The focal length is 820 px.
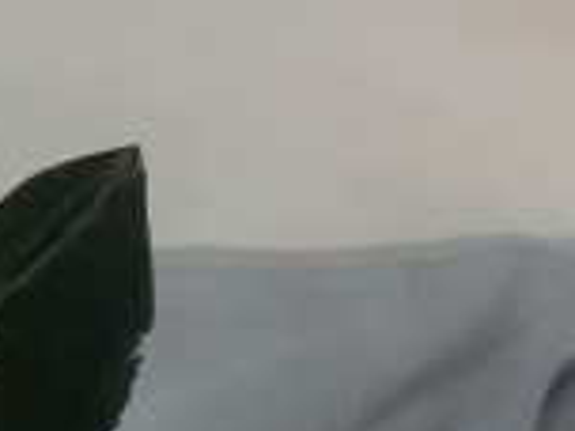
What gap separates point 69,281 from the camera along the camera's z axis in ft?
0.26

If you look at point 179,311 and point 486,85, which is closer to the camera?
point 179,311

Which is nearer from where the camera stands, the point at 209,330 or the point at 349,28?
the point at 209,330

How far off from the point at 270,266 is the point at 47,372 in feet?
0.56

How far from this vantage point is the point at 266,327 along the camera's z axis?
0.761ft

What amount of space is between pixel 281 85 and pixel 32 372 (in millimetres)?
299

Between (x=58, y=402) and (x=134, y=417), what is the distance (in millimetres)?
149

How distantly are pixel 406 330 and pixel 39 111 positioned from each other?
20.3cm

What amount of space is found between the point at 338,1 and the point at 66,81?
0.440ft

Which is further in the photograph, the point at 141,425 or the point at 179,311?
the point at 179,311

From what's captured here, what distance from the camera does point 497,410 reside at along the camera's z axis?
0.22 m

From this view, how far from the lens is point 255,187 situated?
0.32 m

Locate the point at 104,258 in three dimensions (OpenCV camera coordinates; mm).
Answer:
(-17, 4, 83)

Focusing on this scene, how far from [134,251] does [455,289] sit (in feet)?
0.53

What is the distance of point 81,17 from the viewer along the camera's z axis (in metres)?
0.40

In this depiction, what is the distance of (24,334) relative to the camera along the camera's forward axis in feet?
0.23

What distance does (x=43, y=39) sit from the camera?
390 millimetres

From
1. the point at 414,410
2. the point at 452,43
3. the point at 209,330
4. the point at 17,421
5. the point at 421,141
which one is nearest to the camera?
the point at 17,421

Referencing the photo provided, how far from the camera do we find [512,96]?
35.2 cm

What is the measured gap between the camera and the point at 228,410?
215 millimetres

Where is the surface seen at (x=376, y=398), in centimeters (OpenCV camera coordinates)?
(2.3, 4.6, 21.0)

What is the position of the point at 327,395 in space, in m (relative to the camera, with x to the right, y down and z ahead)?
(0.011, 0.045, 0.211)

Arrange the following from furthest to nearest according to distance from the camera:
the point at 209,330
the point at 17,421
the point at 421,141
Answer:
the point at 421,141
the point at 209,330
the point at 17,421
